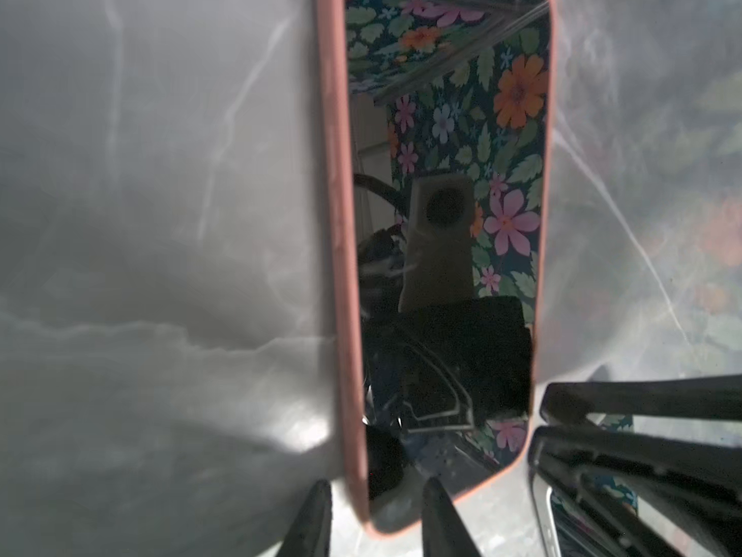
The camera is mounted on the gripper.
[INFO] TCP correction for the pink phone case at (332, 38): Left 0.9 centimetres, then up 10.3 centimetres
